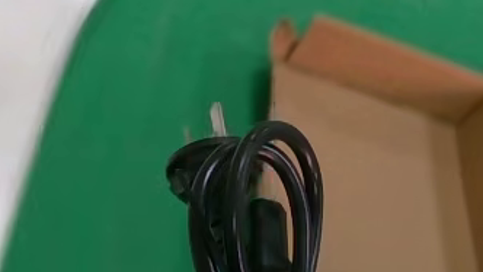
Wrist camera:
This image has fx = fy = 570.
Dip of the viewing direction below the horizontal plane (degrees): 52°
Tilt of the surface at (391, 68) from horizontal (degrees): 81°
